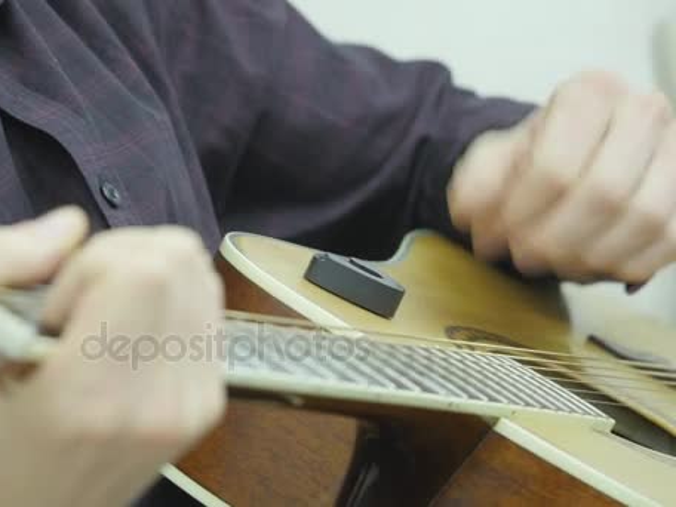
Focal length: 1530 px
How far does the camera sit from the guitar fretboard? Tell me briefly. Somewhere near 32.0 inches.
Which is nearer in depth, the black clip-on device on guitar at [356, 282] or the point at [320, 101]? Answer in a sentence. The closer one is the black clip-on device on guitar at [356, 282].
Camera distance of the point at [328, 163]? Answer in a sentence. That's 52.0 inches.
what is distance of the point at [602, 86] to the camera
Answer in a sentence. The camera is 46.6 inches from the point at [602, 86].
